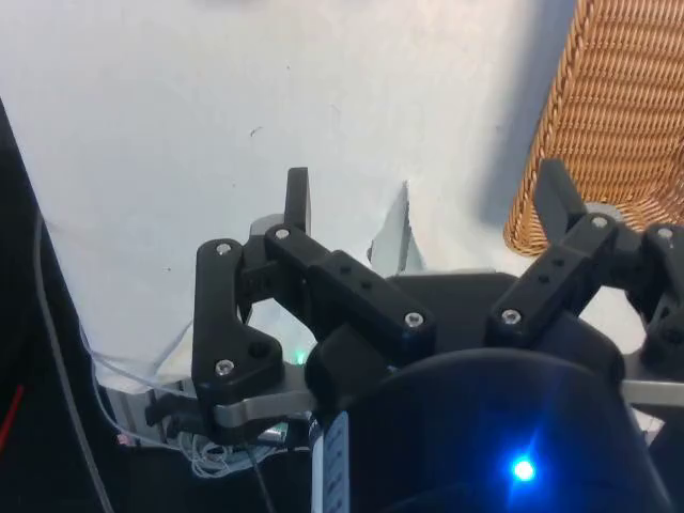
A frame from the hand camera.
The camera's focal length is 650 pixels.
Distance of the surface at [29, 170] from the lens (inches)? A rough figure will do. 25 inches
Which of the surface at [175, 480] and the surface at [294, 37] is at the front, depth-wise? the surface at [294, 37]
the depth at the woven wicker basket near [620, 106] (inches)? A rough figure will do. 23 inches
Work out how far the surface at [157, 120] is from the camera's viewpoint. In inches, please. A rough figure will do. 24 inches
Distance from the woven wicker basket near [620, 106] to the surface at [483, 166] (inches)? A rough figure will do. 5 inches
